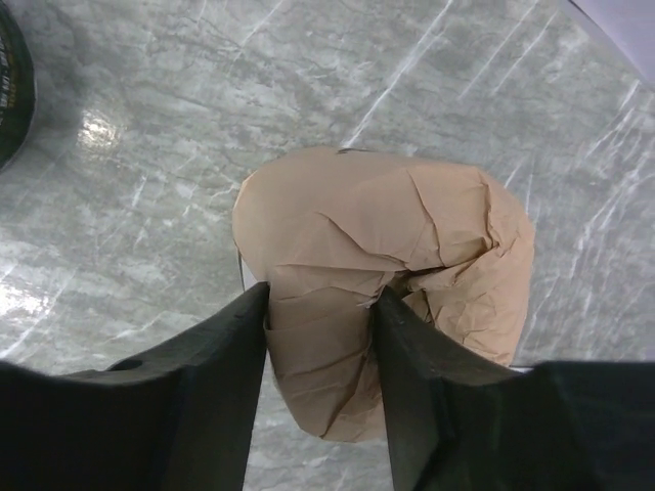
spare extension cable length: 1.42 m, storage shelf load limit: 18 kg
How far is pixel [32, 234] from me, looking through this camera? -> 191 mm
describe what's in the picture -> Two black gripper fingers are pinching a crumpled piece of brown paper over a grey marbled surface, with a dark round object partly visible at the left edge and a pale flat item in the top right corner.
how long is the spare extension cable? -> 1.42 m
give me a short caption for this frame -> Gripper holding crumpled brown paper
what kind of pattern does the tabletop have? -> grey marble with pale veins
